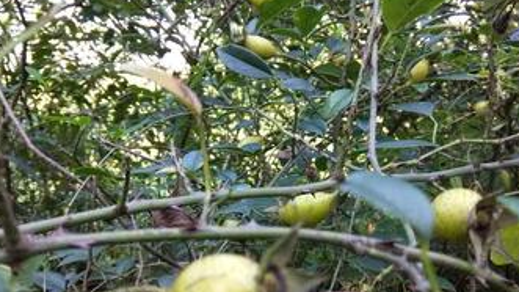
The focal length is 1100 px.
So how far away from us is the dried leaf at pixel (166, 83) in this picture? Round it.
=> I'd say 15 inches.
